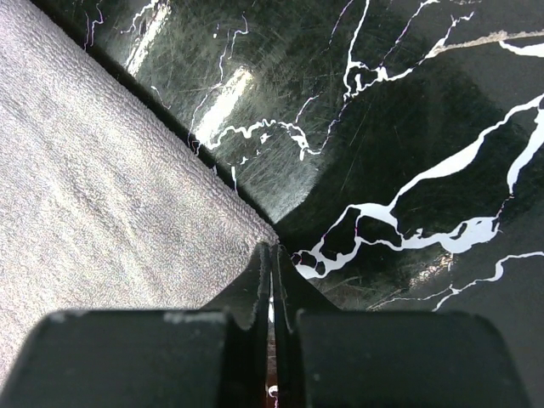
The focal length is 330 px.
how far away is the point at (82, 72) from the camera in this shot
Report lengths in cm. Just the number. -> 15.3
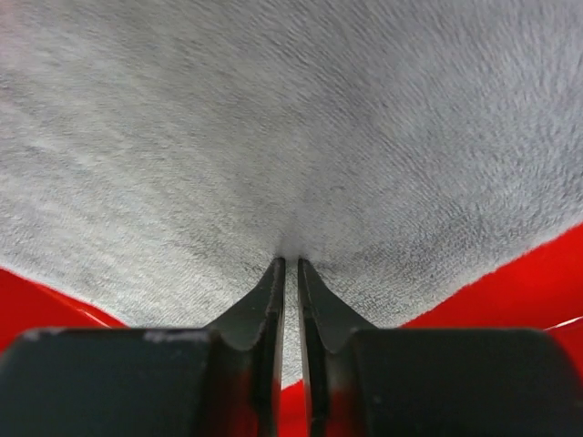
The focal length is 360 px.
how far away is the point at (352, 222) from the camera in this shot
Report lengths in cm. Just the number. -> 13.9
